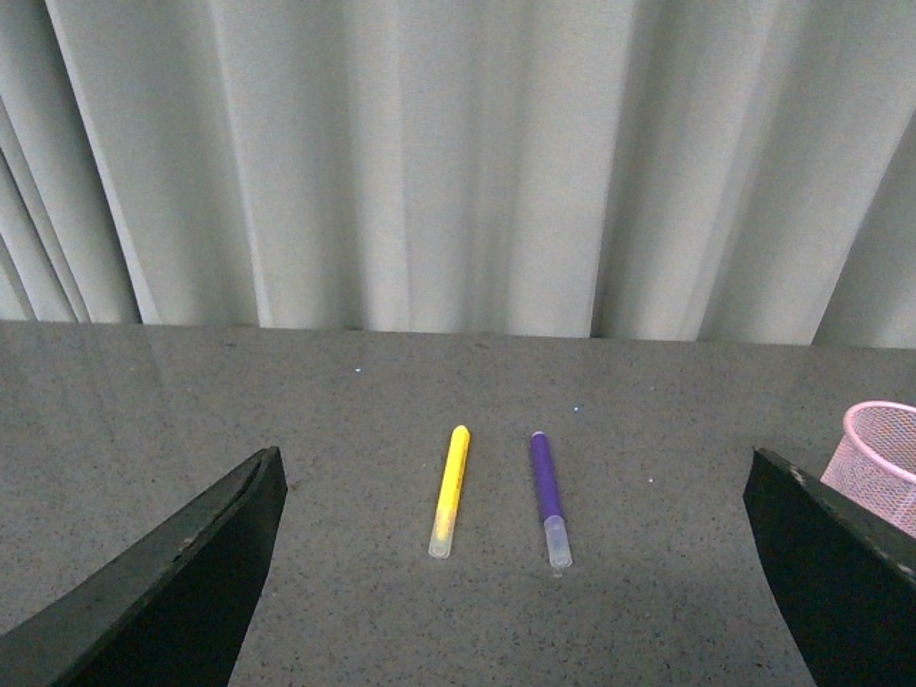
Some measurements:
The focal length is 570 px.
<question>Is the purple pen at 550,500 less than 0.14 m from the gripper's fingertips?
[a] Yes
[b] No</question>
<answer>[b] No</answer>
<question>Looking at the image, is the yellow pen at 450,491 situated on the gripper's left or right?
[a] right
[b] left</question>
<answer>[b] left</answer>
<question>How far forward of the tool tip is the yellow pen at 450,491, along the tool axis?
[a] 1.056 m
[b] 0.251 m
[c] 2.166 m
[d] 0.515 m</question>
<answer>[b] 0.251 m</answer>
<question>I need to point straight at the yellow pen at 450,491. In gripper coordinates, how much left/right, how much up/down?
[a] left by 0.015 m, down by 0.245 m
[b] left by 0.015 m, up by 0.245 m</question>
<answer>[a] left by 0.015 m, down by 0.245 m</answer>
